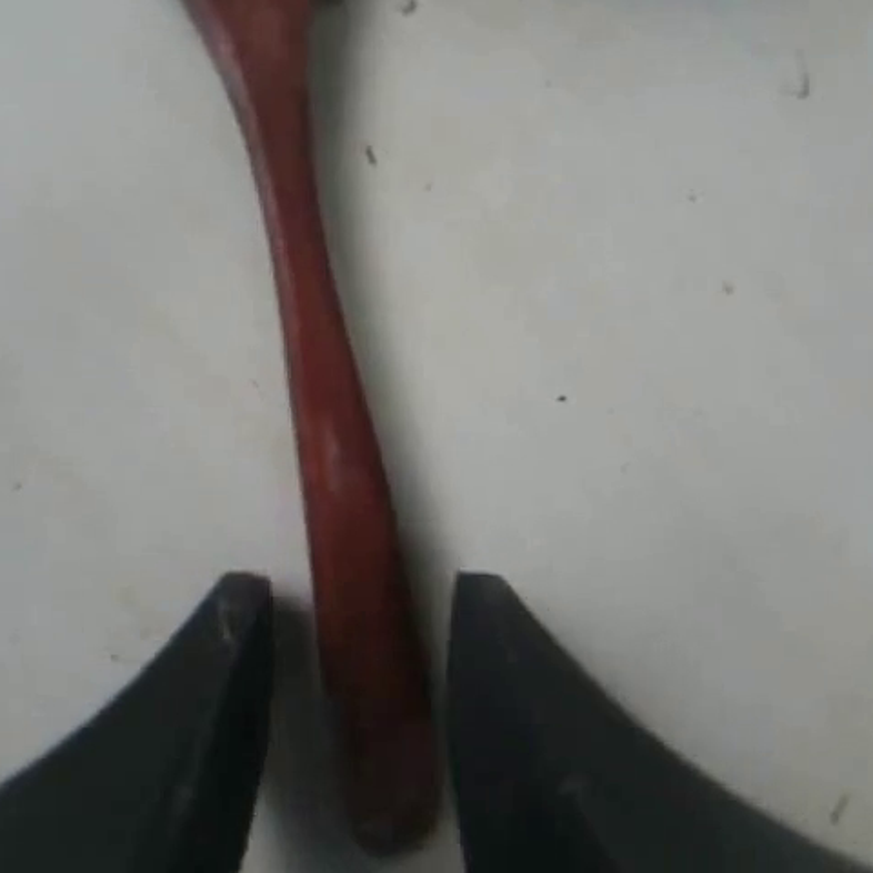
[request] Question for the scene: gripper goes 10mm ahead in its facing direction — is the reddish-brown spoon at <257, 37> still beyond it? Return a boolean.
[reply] true
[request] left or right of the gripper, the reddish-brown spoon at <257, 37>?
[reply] Hmm, left.
